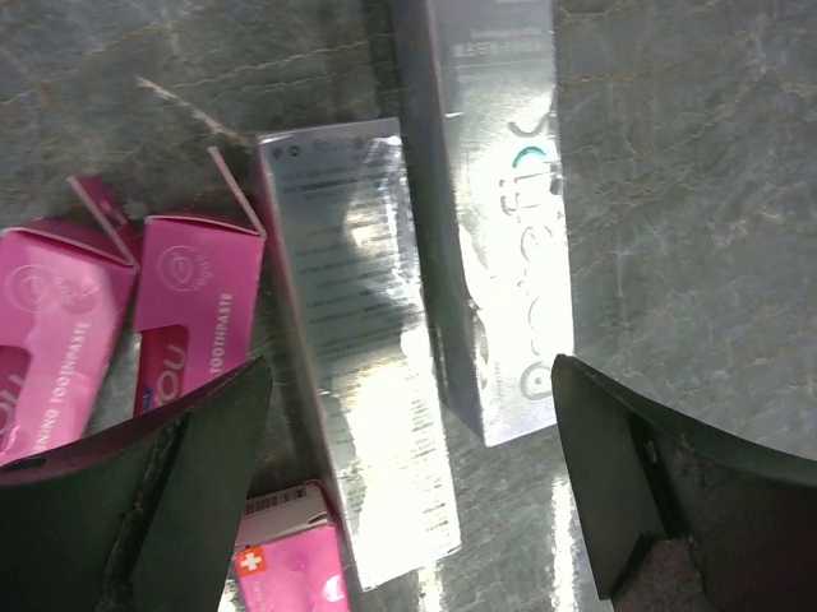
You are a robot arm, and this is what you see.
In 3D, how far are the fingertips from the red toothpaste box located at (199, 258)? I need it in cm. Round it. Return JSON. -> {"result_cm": 7}
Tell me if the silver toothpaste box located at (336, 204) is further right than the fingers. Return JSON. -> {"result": false}
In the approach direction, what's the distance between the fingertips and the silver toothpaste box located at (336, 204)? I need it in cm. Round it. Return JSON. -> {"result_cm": 4}
